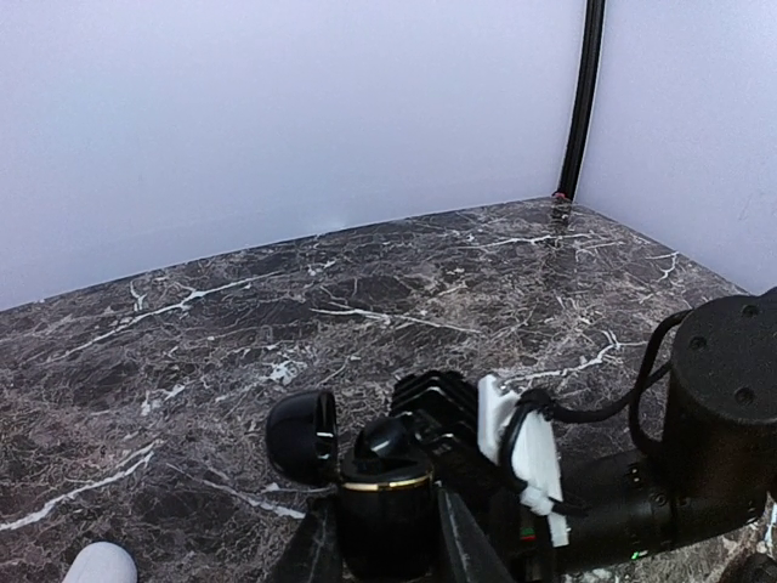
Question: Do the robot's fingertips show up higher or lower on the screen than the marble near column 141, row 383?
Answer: lower

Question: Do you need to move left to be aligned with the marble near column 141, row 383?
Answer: yes

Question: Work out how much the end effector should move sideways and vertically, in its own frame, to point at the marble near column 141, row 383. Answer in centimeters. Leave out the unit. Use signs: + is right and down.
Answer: (-20, 11)

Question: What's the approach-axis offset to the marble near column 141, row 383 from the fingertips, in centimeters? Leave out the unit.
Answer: 19

